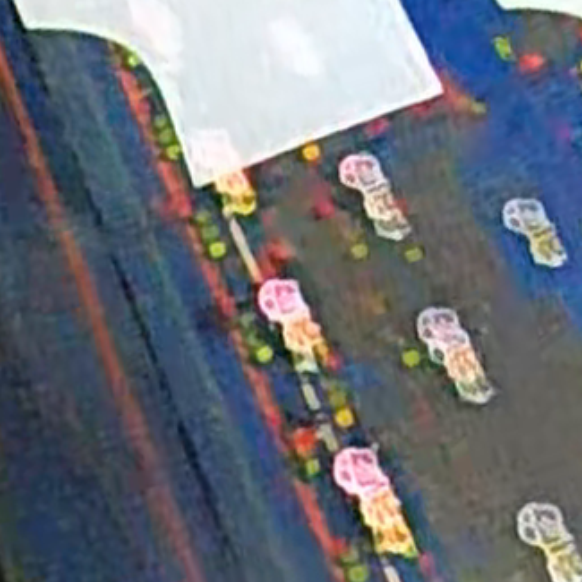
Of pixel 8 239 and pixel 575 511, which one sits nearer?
pixel 575 511

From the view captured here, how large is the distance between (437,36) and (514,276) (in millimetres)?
121

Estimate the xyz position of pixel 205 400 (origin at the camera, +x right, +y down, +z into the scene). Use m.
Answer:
(-0.033, 0.042, 0.554)

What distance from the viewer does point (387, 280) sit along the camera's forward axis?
0.559 meters

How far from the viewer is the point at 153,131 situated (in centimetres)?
61.0

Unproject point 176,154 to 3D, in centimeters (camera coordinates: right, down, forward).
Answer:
(-4.8, -5.7, 60.3)

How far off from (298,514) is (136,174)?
0.543ft

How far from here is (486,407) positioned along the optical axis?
53.2 cm

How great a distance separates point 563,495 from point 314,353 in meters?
0.108

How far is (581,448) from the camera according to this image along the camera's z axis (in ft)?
1.701

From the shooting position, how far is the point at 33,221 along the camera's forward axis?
24.03 inches

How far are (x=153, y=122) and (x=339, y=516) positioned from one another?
0.636ft

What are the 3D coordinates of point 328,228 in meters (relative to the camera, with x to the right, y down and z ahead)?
(0.015, -0.025, 0.573)

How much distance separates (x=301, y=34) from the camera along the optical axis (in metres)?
0.616

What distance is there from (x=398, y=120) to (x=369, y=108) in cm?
1.3

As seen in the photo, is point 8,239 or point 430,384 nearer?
point 430,384

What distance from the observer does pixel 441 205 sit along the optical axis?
571 millimetres

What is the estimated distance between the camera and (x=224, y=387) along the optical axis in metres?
0.552

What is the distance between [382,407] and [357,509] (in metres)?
0.040

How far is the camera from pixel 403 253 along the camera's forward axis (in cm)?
56.4
